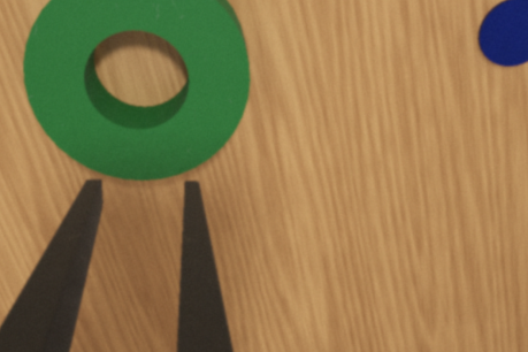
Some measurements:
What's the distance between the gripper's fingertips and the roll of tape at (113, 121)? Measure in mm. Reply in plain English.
Straight-line range from the fingertips to the roll of tape: 76 millimetres.
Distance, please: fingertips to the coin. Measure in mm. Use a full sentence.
The gap between the jaw tips and the coin is about 141 millimetres.
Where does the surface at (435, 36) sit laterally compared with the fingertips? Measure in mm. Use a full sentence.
The arm's lateral step to align the jaws with the surface at (435, 36) is 87 millimetres right.
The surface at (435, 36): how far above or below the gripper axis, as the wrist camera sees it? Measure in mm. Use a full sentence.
On the wrist cam picture, the surface at (435, 36) is away from where the fingers aim, vertically, by 6 millimetres up.
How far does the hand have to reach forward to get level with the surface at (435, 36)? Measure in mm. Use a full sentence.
In the gripper's forward direction, the gap from the tips to the surface at (435, 36) measures 88 millimetres.
